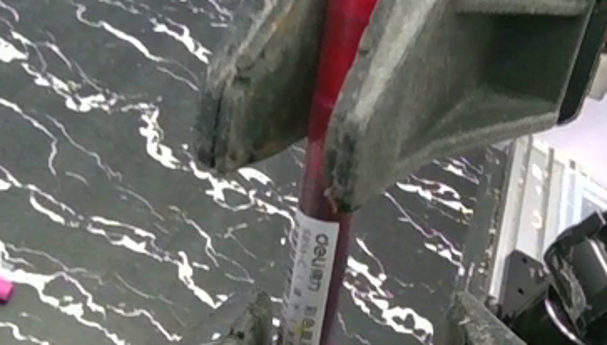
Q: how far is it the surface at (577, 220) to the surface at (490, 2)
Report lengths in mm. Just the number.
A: 684
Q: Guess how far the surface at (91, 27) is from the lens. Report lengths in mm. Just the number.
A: 634
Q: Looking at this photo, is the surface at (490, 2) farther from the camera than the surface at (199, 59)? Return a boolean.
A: false
